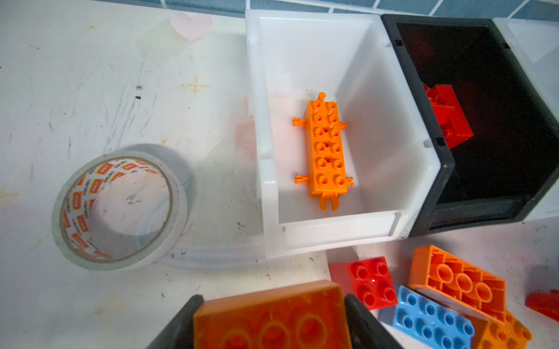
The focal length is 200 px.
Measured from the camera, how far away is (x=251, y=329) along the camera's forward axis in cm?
7.0

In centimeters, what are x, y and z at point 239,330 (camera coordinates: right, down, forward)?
(-1.2, 4.7, 6.9)

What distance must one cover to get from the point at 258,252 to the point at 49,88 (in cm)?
27.2

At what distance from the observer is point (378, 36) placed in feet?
0.549

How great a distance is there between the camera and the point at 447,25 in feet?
0.603

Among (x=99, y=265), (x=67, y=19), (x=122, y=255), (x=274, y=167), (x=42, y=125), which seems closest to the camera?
(x=274, y=167)

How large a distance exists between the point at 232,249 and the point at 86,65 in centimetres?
25.5

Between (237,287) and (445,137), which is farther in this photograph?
(445,137)

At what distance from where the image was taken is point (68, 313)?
14.9 centimetres

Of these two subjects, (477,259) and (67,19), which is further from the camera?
(67,19)

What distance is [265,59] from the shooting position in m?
0.192

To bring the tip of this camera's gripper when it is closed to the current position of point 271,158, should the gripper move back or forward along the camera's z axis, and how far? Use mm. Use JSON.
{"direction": "forward", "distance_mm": 26}

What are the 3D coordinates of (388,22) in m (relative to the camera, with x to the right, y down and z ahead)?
(0.102, -0.135, 0.172)

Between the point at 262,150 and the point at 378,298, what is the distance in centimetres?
13.0

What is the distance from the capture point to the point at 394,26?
171 millimetres

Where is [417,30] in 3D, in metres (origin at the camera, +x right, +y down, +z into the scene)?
(0.136, -0.138, 0.184)

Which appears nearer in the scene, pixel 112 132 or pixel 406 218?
pixel 406 218

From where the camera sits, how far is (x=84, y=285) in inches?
6.13

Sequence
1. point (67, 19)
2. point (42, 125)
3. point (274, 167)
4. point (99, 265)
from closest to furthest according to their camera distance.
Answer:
point (274, 167) → point (99, 265) → point (42, 125) → point (67, 19)

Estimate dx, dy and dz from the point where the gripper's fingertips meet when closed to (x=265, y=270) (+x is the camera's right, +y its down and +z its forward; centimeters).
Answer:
(-0.7, 1.9, 7.8)

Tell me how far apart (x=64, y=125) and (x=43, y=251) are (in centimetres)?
11.5

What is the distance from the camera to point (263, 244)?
180 mm

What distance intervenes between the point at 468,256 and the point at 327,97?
0.713 feet

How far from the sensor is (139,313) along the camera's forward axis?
153mm

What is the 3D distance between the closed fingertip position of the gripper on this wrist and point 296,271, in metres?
0.086

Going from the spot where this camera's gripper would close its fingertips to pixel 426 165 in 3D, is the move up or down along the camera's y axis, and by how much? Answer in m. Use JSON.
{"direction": "up", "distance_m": 0.064}

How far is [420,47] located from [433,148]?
0.434 feet
